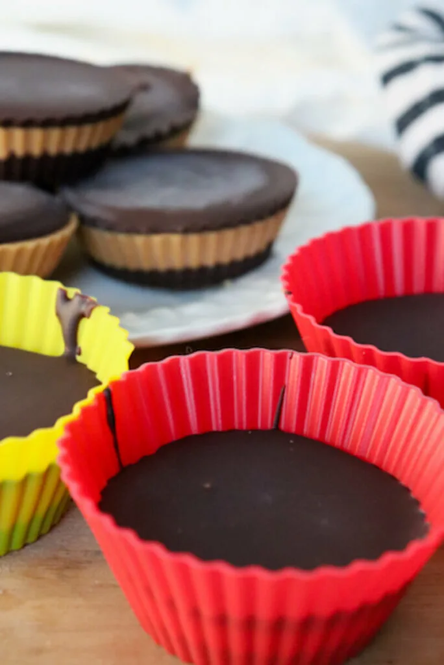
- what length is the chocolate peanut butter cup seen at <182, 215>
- Around 0.053 m, longest side.
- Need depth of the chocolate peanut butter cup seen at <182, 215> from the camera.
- Its depth is about 0.290 m.
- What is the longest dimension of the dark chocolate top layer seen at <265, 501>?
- Around 0.060 m long.
